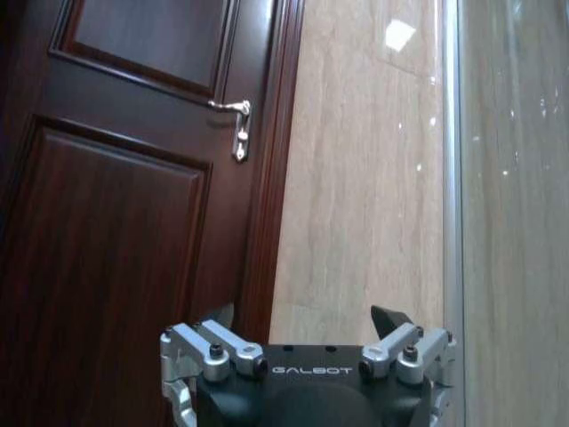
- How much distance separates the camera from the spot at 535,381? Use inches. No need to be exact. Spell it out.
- Thirty-three inches
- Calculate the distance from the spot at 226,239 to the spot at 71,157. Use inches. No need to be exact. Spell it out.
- Sixteen inches
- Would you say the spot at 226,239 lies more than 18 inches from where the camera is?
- Yes
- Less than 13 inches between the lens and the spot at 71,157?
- No
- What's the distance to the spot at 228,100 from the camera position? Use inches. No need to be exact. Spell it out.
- Thirty-four inches
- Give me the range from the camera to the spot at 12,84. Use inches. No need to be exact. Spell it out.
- Twenty-eight inches
